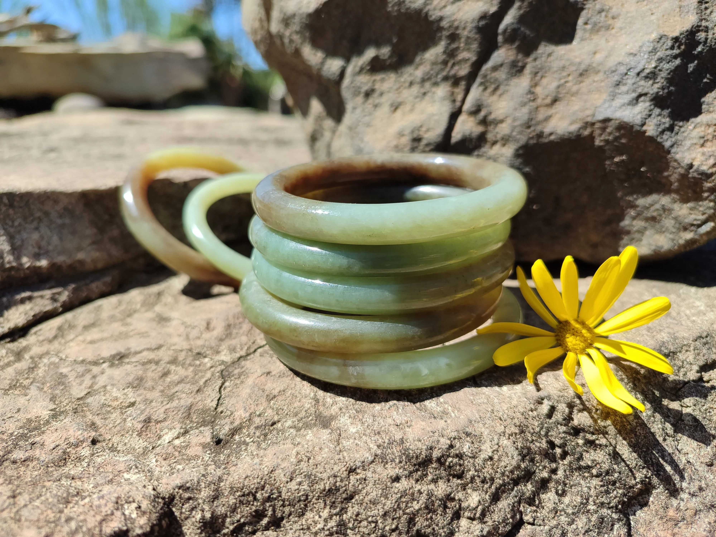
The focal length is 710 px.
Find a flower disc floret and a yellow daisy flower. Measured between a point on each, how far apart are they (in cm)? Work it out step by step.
Flower disc floret: pixel (575, 336), depth ≈ 20.2 cm
Yellow daisy flower: pixel (584, 328), depth ≈ 20.1 cm
Offset across the image ≈ 0.3 cm
Depth offset = 20.2 − 20.1 = 0.1 cm
Straight-line distance = √(offset across the image² + depth offset²) = √(0.3² + 0.1²) = 0.3 cm
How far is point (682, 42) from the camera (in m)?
0.207
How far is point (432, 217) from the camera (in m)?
0.185
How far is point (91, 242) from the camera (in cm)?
27.2
